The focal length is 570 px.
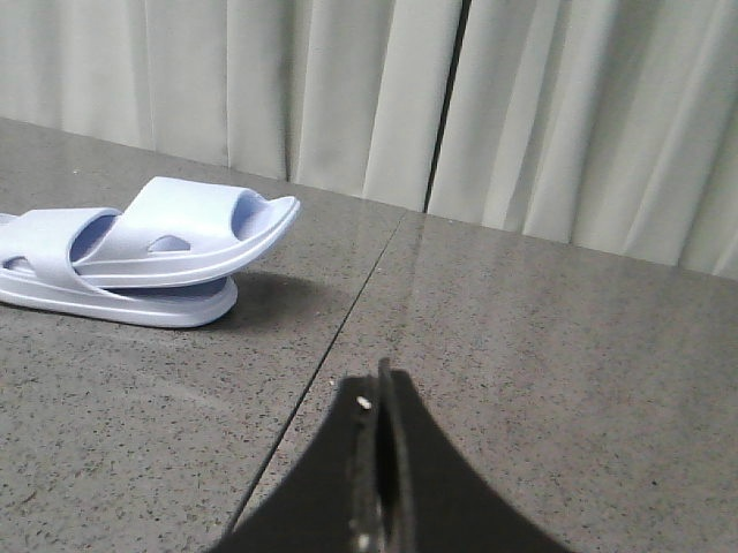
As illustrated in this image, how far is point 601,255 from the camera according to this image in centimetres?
72.8

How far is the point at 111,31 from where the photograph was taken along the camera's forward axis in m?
0.778

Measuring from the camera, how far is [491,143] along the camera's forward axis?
723mm

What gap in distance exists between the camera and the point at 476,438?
0.384 meters

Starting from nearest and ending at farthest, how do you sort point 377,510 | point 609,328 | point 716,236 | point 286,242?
1. point 377,510
2. point 609,328
3. point 286,242
4. point 716,236

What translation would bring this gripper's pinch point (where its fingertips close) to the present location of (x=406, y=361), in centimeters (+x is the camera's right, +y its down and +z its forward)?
(3.0, 4.6, 33.5)

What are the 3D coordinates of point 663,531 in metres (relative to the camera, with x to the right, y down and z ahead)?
(0.175, 0.157, 0.335)

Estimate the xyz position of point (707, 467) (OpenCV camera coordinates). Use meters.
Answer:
(0.234, 0.140, 0.392)

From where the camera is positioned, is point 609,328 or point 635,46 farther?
point 635,46

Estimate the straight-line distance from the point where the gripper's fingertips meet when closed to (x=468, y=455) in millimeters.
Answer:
275

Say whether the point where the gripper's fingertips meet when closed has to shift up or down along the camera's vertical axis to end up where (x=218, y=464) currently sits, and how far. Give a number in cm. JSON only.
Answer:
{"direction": "down", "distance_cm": 8.5}

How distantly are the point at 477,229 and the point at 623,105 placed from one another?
8.80 inches

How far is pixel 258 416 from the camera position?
372mm

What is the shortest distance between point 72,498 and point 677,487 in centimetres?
36.2

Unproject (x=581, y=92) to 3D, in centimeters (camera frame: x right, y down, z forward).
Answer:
(25.0, -19.7, 66.1)

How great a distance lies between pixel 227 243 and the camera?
0.417 meters

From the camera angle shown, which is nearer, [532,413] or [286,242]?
[532,413]

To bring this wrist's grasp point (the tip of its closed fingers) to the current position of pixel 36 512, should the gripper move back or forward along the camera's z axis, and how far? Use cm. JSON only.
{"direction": "forward", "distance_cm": 17.2}

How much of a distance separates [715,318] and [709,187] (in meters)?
0.177

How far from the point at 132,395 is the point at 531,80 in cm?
55.2

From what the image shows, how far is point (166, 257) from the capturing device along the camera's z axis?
417 millimetres

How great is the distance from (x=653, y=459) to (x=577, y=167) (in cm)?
40.4

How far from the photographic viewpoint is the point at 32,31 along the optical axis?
81.0 centimetres

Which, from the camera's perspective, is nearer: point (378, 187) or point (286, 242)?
point (286, 242)

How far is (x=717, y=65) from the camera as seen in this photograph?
62.4 cm

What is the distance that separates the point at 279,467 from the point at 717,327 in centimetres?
48.6

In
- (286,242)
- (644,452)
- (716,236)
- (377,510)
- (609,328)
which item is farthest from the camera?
(716,236)
